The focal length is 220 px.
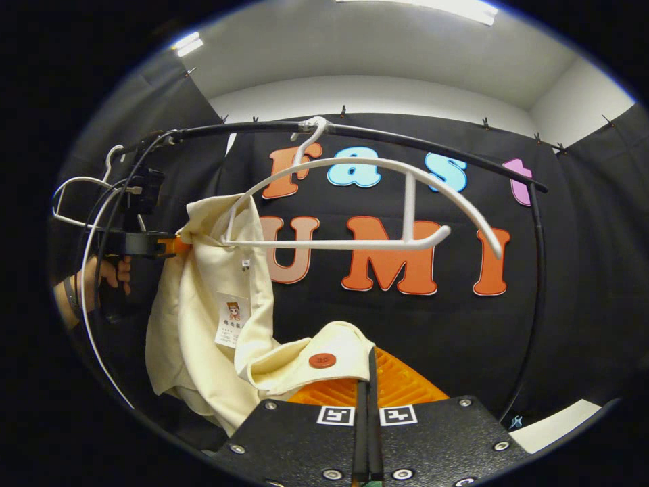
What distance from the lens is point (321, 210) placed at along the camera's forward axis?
3.059 feet

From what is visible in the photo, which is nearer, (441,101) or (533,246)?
(533,246)

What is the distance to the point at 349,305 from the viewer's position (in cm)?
77.1

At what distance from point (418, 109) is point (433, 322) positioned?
141.2 centimetres

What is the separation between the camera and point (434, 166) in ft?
2.914

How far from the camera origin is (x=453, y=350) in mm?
628

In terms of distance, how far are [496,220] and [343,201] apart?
70.5cm

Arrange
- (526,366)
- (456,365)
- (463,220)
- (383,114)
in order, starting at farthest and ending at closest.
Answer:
(383,114)
(463,220)
(456,365)
(526,366)

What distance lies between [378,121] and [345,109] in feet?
0.955

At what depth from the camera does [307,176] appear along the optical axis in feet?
3.229

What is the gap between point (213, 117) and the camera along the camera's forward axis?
99.6 cm

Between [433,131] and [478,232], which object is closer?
[478,232]

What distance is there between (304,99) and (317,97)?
0.102 m

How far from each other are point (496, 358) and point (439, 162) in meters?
1.081

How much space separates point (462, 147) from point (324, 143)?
729 millimetres

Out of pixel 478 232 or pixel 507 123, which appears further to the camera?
pixel 507 123

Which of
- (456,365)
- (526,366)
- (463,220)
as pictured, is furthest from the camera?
(463,220)

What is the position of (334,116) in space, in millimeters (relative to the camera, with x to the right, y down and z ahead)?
(23, -868, 1098)

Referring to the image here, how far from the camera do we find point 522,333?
570 millimetres

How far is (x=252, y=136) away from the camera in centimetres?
108.1

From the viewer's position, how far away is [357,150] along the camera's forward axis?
0.979 metres

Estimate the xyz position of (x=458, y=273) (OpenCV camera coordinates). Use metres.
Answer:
(0.509, 0.132, 0.712)

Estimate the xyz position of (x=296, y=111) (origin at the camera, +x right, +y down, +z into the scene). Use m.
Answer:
(-0.245, -1.032, 1.241)
